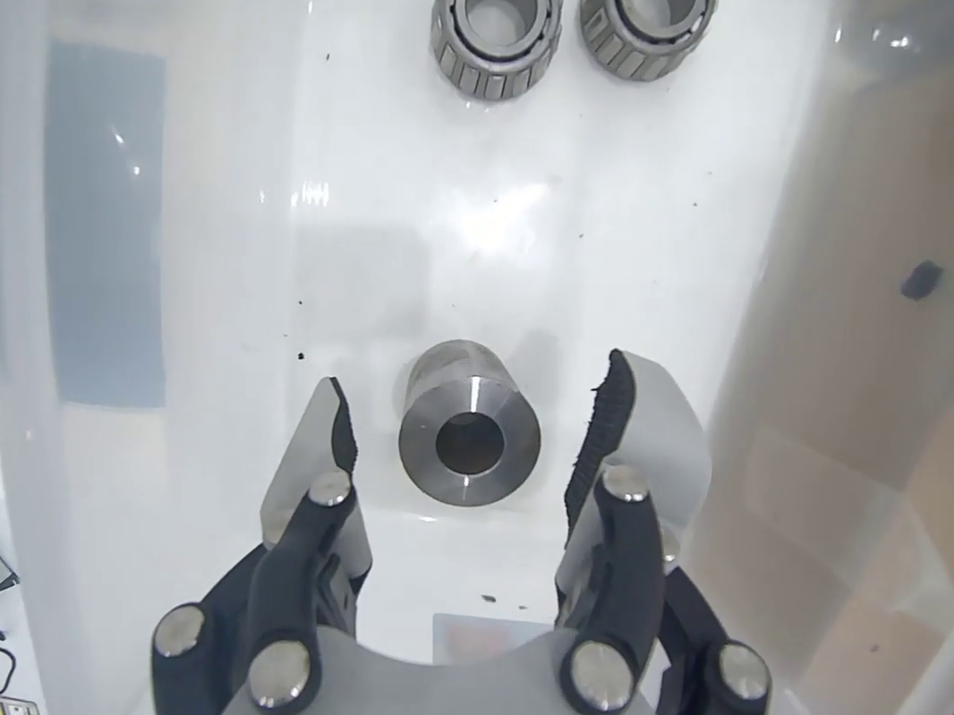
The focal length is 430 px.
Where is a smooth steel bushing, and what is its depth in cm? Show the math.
Position in the image: (470, 446)
Edge pixels: (402, 465), (518, 389)
Size in the image = √((518 − 402)² + (465 − 389)²) = 139 px
Actual size ≈ 3.7 cm
Depth = focal length × actual size ÷ size in the image = 430 × 3.7 ÷ 139 = 11.4 cm
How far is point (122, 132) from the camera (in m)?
0.133
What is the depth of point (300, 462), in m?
0.096
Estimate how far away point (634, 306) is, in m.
0.154
